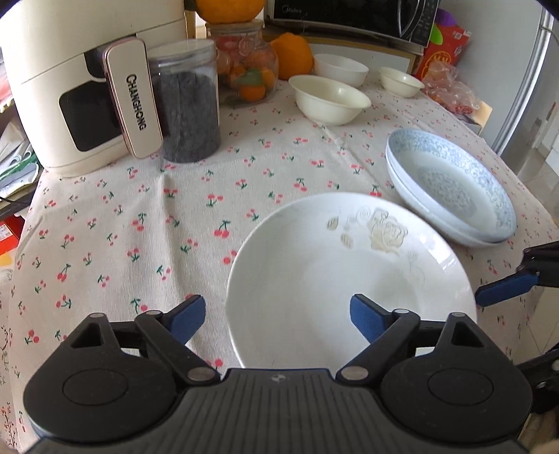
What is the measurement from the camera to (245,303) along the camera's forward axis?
0.156 m

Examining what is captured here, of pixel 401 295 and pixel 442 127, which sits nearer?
pixel 401 295

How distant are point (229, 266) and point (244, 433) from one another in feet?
0.516

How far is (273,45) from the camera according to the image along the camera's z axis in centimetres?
39.1

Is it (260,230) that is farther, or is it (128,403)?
(260,230)

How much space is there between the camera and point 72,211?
0.701 ft

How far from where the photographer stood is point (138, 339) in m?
0.082

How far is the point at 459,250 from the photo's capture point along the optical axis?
21.9 centimetres

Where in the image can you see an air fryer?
[70,87]

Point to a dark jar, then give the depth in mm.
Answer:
(187, 105), 216 mm

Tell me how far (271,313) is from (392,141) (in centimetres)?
22.5

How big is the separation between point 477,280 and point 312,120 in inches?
11.31

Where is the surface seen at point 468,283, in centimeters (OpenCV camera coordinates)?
(15.0, 3.6, 16.1)

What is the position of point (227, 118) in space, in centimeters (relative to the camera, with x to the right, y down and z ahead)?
(-6.7, -16.1, 32.2)

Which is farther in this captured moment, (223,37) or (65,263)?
(223,37)

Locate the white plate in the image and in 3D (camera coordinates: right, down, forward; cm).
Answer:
[349, 283], at (5.5, 3.5, 19.2)

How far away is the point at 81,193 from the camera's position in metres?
0.229

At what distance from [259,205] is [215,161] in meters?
0.081

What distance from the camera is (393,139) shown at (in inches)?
10.28

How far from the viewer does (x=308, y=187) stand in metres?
0.252
